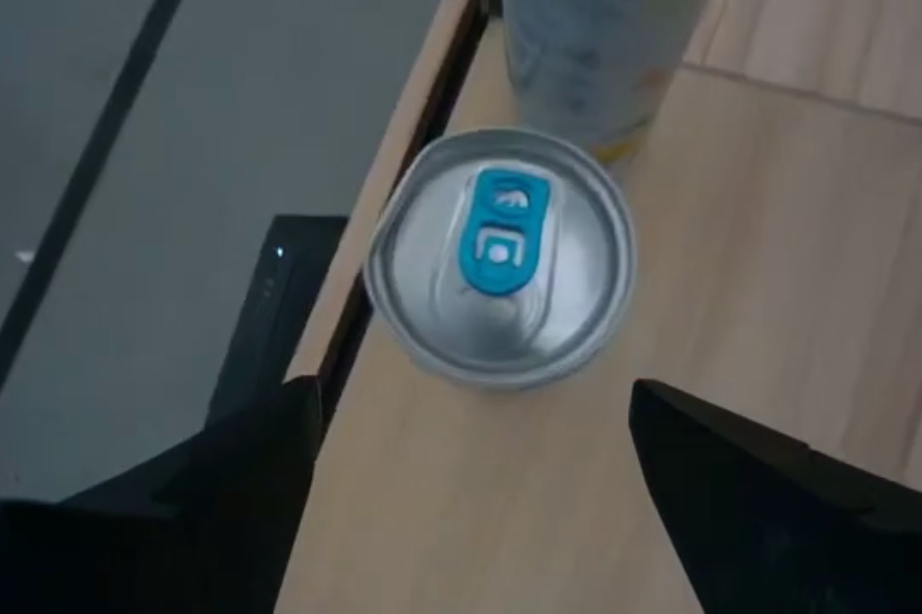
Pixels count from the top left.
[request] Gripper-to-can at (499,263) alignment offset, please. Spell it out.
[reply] Right by one millimetre, up by twenty-nine millimetres
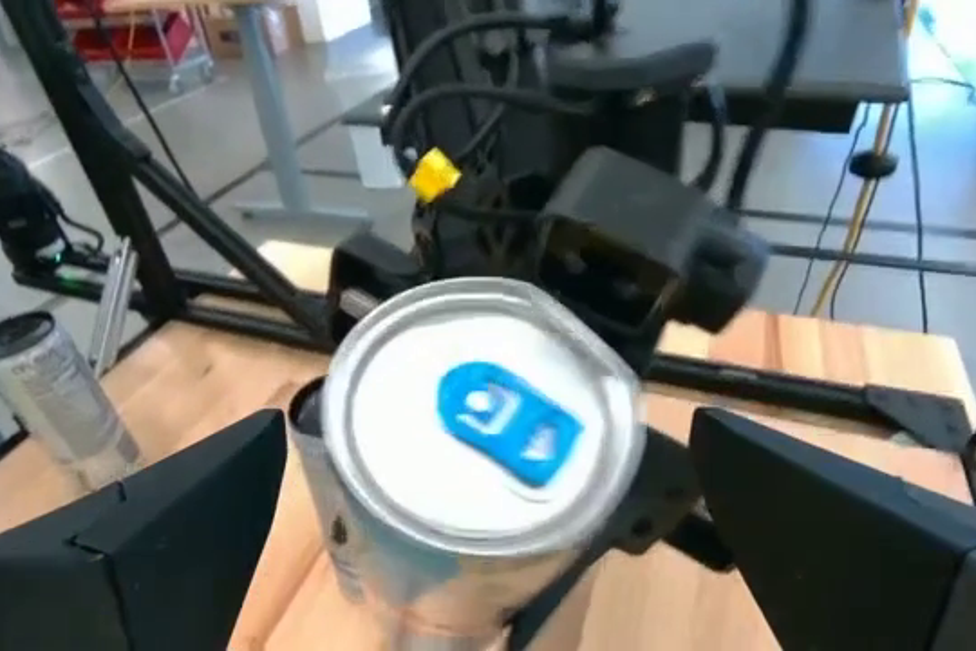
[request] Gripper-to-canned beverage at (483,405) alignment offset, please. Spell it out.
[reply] Left by three millimetres, up by ten millimetres
